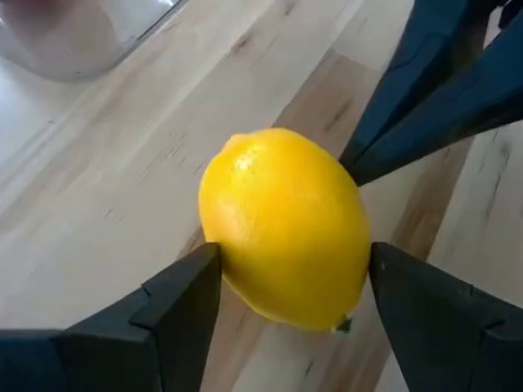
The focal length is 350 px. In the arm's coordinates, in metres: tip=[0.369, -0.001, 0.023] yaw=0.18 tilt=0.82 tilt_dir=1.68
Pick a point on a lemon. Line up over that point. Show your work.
Lemon: pixel (283, 218)
Going straight down, the gripper lands at: (300, 260)
Gap right in the image ≈ -0.007 m
Gap up in the image ≈ 0.006 m
Image right, in the arm's axes = (cos(yaw), sin(yaw)) = (cos(0.18), sin(0.18)) = (0.984, 0.179)
Image up, in the arm's axes = (-sin(yaw), cos(yaw)) = (-0.179, 0.984)
Move = gap right × image right + gap up × image up = -0.007 × (0.984, 0.179) + 0.006 × (-0.179, 0.984) = (-0.008, 0.005) m
New position = tip + move = (0.369, -0.001) + (-0.008, 0.005) = (0.361, 0.004) m
Length of the move = √((-0.008)² + 0.005²) = 0.009 m
Lined up before the move (within 0.02 m)? 0.009 < 0.02, so yes
